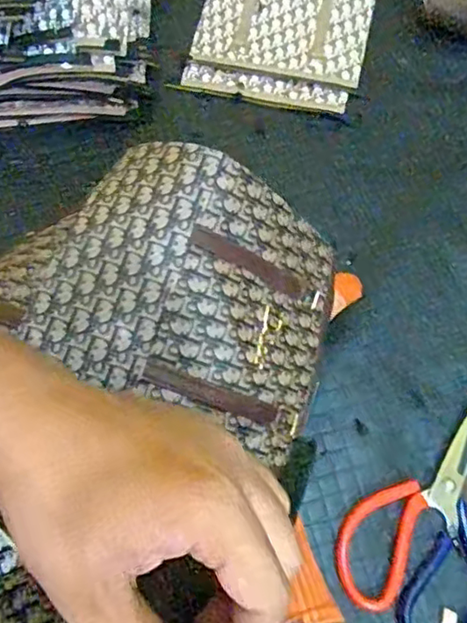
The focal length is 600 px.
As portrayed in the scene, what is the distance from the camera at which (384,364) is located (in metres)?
0.627

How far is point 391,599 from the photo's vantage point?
1.821 ft

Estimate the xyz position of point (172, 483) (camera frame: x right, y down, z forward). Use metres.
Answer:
(-0.022, 0.059, 0.219)

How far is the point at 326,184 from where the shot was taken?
725 millimetres

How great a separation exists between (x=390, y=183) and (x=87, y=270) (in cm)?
43.0

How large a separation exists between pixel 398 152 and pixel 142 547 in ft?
2.060

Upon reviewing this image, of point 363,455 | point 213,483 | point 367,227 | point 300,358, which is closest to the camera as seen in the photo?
point 213,483

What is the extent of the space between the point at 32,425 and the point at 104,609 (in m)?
0.067

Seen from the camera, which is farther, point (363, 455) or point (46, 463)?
point (363, 455)

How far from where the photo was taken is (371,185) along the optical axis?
28.41 inches

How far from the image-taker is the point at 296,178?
2.390ft

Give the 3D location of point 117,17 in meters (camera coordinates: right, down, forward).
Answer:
(-0.144, -0.366, 0.693)

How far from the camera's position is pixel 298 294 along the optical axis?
510 mm

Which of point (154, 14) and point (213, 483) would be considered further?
point (154, 14)

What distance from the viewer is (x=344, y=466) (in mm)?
589

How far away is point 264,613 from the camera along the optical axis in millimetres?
226

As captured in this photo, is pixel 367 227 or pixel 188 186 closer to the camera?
pixel 188 186

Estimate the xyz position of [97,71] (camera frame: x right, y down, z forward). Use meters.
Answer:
(-0.164, -0.290, 0.681)

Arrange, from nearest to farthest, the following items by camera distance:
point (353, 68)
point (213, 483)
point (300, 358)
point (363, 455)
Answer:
point (213, 483) < point (300, 358) < point (363, 455) < point (353, 68)

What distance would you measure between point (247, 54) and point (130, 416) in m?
0.669

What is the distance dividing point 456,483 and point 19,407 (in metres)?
0.467

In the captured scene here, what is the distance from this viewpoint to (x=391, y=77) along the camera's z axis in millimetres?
768

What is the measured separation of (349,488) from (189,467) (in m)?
0.393
